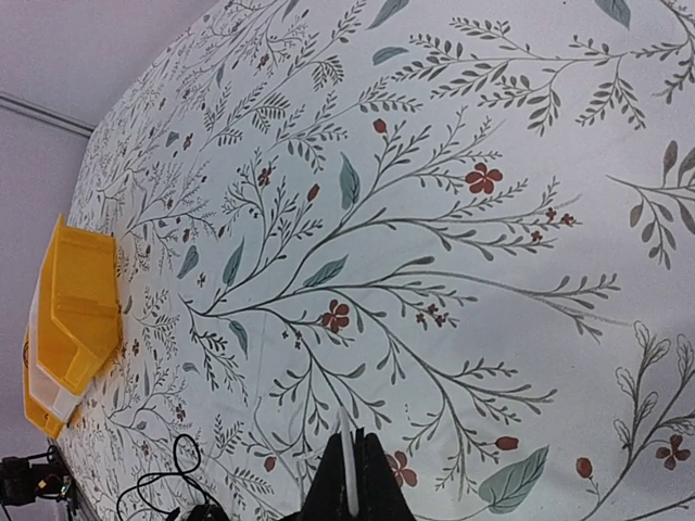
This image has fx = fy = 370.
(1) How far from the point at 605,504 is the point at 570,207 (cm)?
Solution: About 10.8 cm
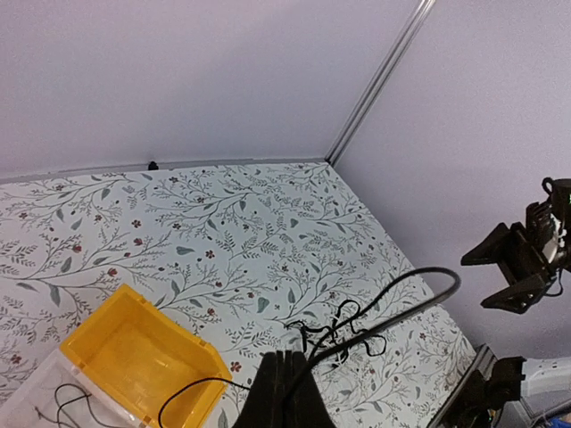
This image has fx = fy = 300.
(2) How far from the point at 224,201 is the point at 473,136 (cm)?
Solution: About 60.7 cm
